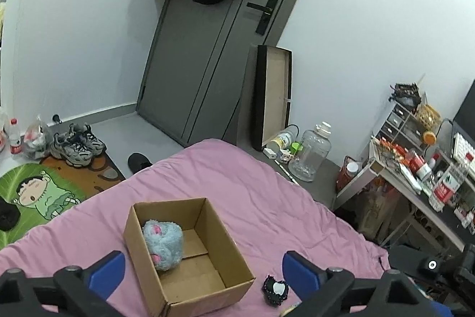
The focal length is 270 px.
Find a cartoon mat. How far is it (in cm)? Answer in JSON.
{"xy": [31, 197], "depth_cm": 99.5}
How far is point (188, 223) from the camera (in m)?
0.554
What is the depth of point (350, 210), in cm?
119.8
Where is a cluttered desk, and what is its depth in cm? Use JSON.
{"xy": [423, 181], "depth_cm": 74.1}
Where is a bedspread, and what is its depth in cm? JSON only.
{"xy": [261, 194], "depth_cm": 74.1}
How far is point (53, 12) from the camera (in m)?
0.885
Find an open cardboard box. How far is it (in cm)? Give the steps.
Position in the image: (236, 256)
Endpoints: (134, 271), (232, 238)
Size in the image = sqrt((232 - 134)^2 + (271 - 238)^2) = 103 px
Actual size: about 17.9 cm
Distance from the camera = focal length * actual size / size in the image = 270 * 17.9 / 103 = 46.9 cm
